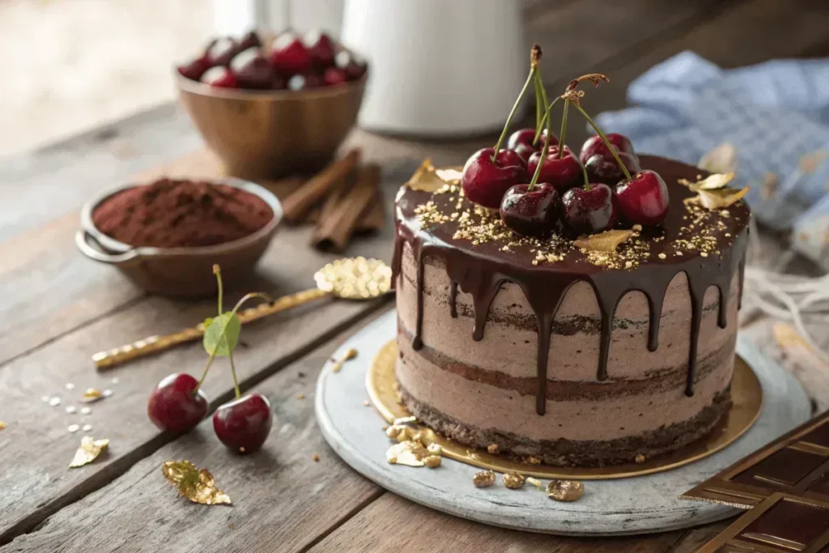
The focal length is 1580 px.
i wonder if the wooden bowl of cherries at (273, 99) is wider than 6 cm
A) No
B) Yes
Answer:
B
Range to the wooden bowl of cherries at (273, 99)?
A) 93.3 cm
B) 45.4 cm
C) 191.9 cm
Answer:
A
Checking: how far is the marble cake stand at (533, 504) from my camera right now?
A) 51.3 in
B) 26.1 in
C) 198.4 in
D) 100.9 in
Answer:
B
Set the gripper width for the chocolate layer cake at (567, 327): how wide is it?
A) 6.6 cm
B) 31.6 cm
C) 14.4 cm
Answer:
C
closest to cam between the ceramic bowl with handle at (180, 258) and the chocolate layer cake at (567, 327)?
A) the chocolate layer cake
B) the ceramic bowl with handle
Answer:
A
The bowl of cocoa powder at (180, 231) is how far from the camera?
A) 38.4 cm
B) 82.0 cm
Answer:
B
